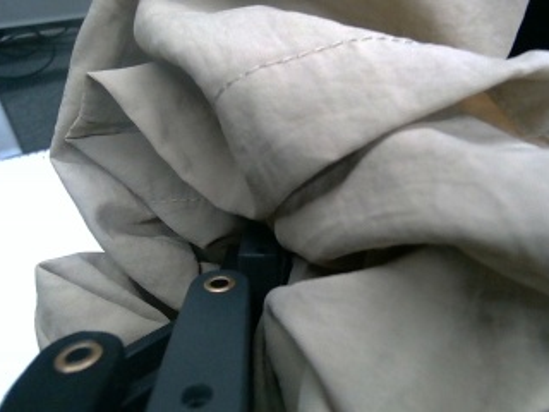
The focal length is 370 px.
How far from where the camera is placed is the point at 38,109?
1395 mm

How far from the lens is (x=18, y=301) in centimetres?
25.4

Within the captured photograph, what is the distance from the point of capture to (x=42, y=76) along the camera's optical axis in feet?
4.999

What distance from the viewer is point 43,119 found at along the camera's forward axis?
1.362 meters

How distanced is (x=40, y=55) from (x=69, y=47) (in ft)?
0.420

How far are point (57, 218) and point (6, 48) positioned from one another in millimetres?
1764

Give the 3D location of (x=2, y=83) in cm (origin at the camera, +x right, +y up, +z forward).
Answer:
(-105.4, 47.6, 146.5)

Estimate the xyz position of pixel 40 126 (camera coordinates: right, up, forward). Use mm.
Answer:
(-828, 283, 1334)

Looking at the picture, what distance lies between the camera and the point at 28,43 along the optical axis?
1.652 metres

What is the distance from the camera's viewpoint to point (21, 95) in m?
1.431

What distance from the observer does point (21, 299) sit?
25.5 cm

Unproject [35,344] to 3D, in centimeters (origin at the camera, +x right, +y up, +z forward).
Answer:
(-15.1, -8.7, 23.8)

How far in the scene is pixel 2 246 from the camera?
0.911 ft

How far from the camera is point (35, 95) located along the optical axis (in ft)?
4.726
